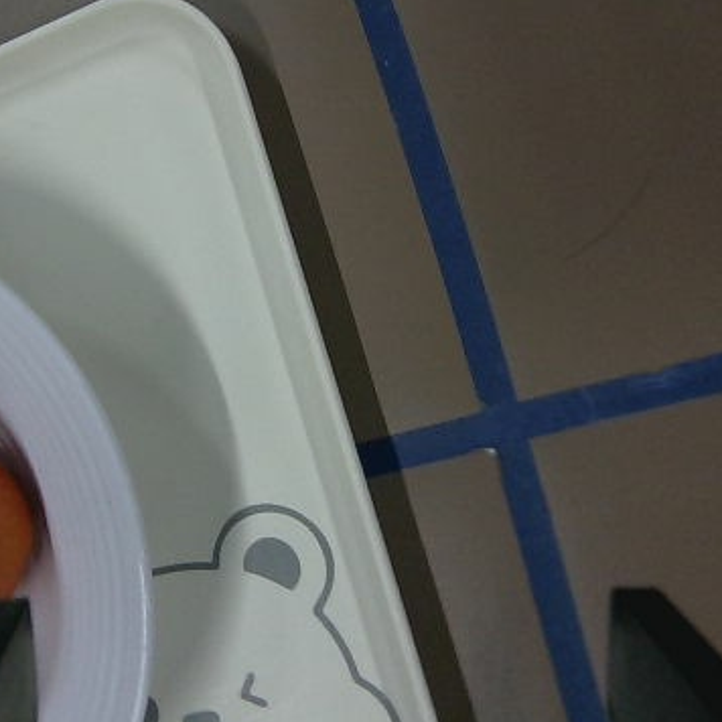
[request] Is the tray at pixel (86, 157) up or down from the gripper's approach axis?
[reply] up
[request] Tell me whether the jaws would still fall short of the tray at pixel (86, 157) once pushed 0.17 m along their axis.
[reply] no
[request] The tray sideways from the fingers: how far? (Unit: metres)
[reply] 0.060 m to the left
